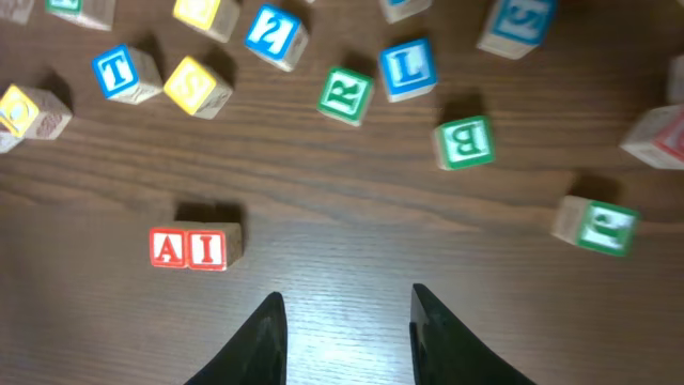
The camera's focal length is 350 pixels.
The cube seen at x=594, y=225 sits on which side of the fingers, left or right?
Right
What lateral and vertical jog brings the TCP onto the line toward the green block seen at x=347, y=90?
Right 1 cm, up 4 cm
How far forward is the green block seen at x=347, y=90, measured from the fingertips along where the gripper points?
16 cm
How far is it, along the gripper's heading, from the fingertips to the cube seen at x=594, y=225?
12 cm
